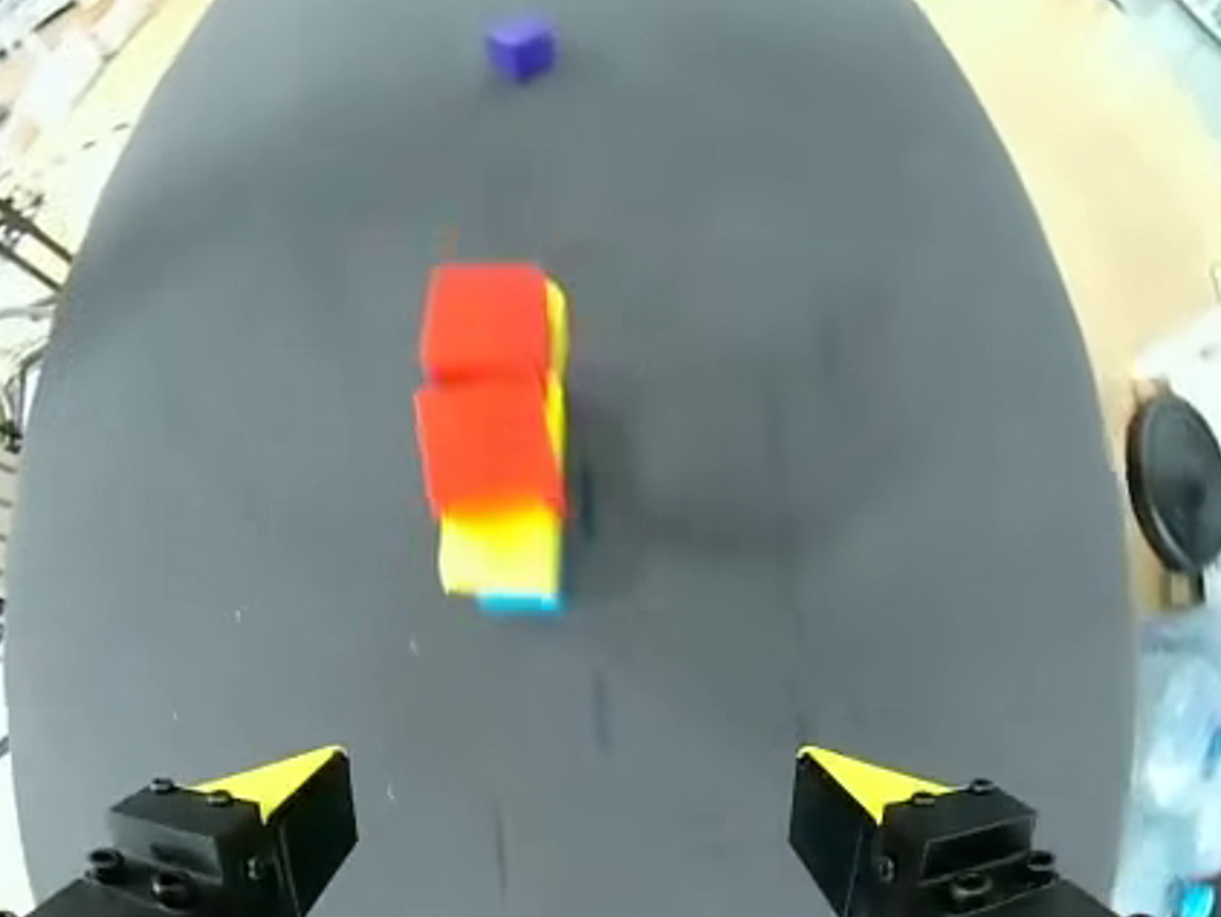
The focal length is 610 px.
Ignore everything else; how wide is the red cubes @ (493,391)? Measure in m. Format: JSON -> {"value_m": 0.032}
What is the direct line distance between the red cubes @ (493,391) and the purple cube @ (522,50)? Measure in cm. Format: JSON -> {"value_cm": 29.1}
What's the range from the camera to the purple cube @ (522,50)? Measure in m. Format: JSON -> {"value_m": 0.275}
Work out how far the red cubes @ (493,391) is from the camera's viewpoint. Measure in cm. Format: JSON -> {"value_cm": 14.2}
